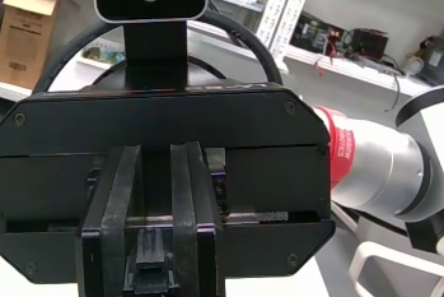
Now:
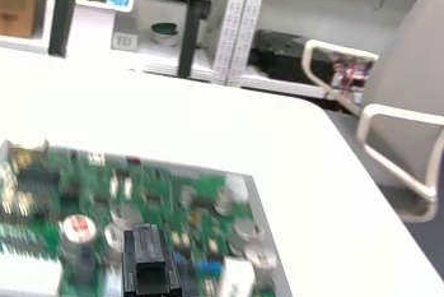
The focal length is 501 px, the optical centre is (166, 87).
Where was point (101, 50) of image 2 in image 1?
hidden
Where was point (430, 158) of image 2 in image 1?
out of view
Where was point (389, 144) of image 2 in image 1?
[383, 279]
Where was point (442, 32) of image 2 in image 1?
out of view
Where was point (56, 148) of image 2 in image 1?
out of view
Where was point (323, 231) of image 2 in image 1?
out of view
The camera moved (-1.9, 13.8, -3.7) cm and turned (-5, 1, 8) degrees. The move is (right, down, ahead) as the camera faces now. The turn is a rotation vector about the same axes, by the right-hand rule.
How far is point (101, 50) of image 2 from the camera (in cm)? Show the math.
Match in image 1: hidden, so can't triangulate
Depth by eye ≈ 245.3 cm
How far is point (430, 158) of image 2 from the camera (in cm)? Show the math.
Match in image 1: out of view, so can't triangulate
Depth by eye ≈ 120.2 cm
